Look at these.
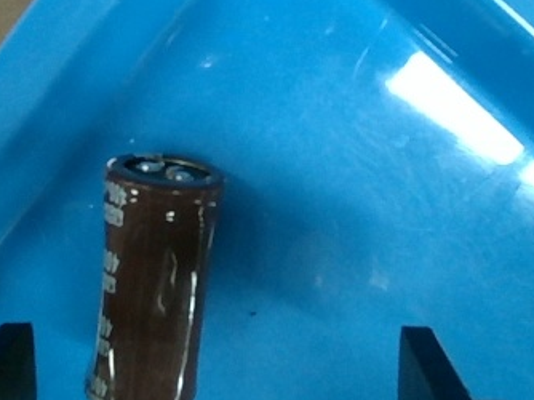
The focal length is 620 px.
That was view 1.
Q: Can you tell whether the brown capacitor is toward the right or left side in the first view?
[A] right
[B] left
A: B
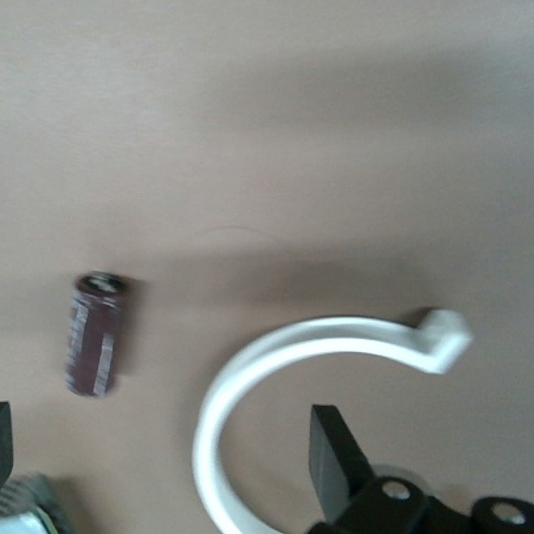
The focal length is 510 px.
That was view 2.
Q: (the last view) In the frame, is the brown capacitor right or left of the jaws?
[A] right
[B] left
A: B
